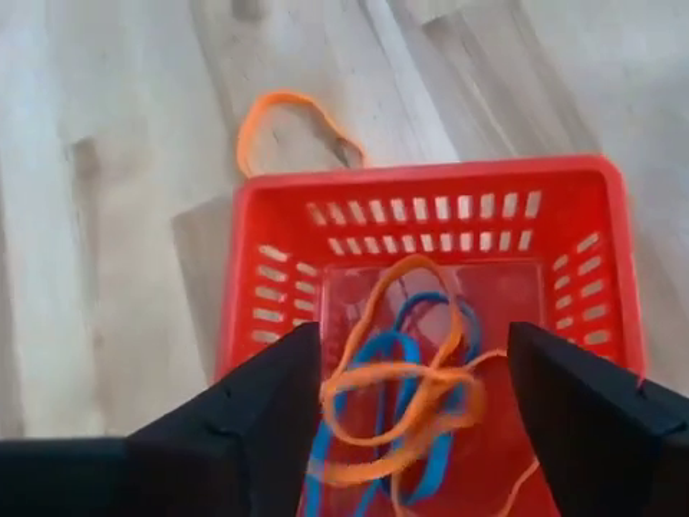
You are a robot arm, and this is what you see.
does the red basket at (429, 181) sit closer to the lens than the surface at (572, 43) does Yes.
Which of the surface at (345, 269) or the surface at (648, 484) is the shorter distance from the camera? The surface at (648, 484).
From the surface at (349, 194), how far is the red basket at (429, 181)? Approximately 2.5 cm.
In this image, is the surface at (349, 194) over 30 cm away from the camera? No.
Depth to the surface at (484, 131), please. Approximately 19.3 cm.
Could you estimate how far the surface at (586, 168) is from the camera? Approximately 12.0 cm.
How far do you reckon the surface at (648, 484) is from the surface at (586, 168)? Approximately 8.6 cm.
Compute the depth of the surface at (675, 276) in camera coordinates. Approximately 16.0 cm.
